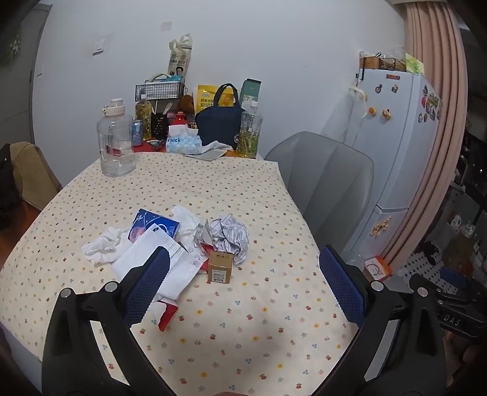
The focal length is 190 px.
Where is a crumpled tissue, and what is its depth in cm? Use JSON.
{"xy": [100, 247], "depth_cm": 22.5}
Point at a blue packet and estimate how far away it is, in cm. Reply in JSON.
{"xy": [147, 219], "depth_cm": 25.1}
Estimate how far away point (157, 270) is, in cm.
8.9
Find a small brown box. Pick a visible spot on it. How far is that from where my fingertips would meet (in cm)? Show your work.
Where the fingertips would meet: at (242, 244), depth: about 13.1 cm
Small brown box: at (221, 266), depth: about 22.9 cm
Forward = object depth - fingertip depth = 22.9 - 13.1 = 9.8 cm
Right of the fingertips: about -2.8 cm
Down from the fingertips: about 5.8 cm
Distance = sqrt(forward^2 + right^2 + down^2) = sqrt(9.8^2 + (-2.8)^2 + 5.8^2) = 11.7 cm
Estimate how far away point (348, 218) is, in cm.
54.4
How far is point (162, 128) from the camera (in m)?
0.866
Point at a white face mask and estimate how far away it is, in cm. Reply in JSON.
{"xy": [178, 274], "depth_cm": 22.0}
